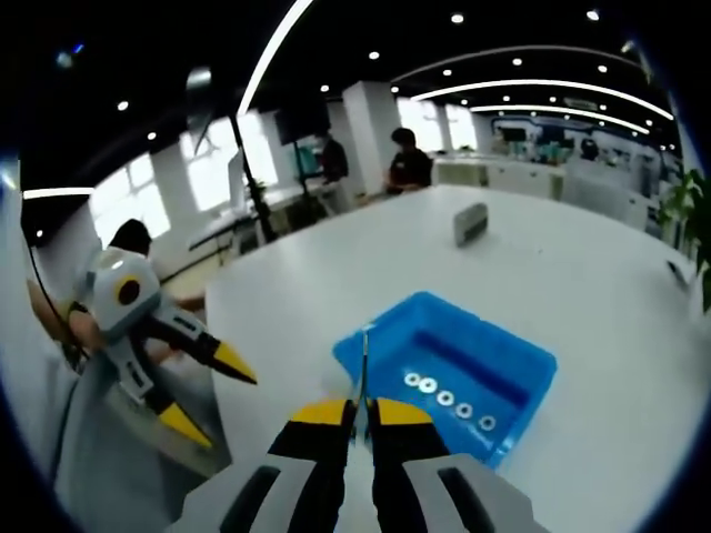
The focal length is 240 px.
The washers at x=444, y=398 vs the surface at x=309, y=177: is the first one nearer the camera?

Yep.

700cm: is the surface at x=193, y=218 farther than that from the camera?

Nope.

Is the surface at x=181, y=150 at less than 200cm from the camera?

Nope.

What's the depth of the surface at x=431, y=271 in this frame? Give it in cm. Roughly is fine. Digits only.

39

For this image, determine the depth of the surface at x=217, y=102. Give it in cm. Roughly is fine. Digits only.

47

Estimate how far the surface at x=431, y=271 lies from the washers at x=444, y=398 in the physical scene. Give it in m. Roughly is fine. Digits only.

0.24

